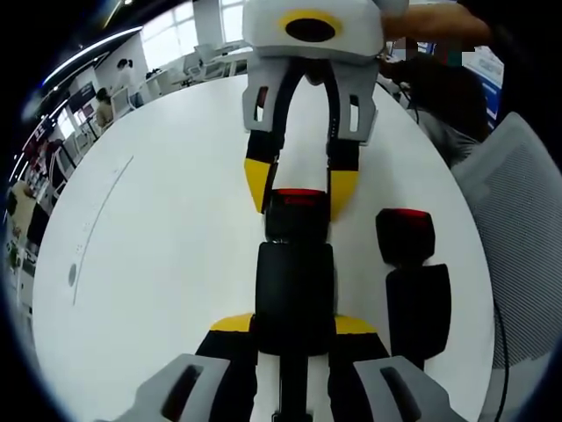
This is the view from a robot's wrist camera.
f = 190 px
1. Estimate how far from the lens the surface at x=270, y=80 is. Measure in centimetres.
That's 10.6 cm.
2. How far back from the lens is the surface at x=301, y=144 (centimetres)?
Around 22.7 cm.
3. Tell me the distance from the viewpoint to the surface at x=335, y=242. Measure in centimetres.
I'd say 15.9 cm.
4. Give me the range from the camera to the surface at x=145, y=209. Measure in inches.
The depth is 7.2 in.
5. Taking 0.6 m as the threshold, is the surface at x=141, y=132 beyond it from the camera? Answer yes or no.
No.
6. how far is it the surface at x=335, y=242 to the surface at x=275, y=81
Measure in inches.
~5.5 in
